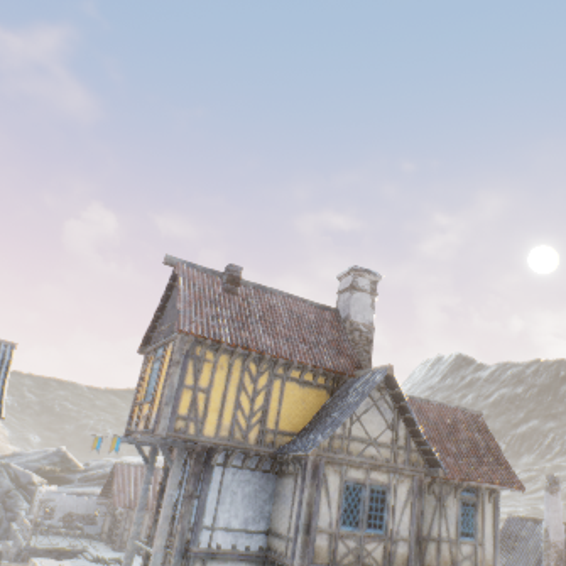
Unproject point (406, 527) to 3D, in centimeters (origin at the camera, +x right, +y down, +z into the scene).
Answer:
(393, 768, 1674)

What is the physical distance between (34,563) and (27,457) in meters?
31.8

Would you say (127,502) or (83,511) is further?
(83,511)

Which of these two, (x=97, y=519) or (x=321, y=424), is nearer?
(x=321, y=424)

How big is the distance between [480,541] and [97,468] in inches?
2161

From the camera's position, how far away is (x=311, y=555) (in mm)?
15366

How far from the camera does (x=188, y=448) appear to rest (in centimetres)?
1706

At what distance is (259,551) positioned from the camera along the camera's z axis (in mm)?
17083

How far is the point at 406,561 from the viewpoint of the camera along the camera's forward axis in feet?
54.0

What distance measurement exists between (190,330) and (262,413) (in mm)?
3604

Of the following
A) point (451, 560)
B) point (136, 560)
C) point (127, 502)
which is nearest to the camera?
point (451, 560)

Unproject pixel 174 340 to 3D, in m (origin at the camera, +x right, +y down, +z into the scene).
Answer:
(-3.26, 1.83, 17.28)

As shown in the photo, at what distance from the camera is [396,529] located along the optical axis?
1660cm

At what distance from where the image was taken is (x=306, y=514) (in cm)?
1565

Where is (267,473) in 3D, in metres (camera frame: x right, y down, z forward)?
(-0.39, 6.26, 17.86)

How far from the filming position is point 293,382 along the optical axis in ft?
60.4

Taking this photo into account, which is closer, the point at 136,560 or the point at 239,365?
the point at 239,365

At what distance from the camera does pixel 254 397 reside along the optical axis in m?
17.6

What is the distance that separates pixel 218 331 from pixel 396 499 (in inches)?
301

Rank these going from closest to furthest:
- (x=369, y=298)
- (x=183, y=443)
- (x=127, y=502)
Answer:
(x=183, y=443)
(x=369, y=298)
(x=127, y=502)

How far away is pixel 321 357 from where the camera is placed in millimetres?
19124

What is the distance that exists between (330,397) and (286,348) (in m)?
2.36

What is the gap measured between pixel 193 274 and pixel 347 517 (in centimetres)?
948
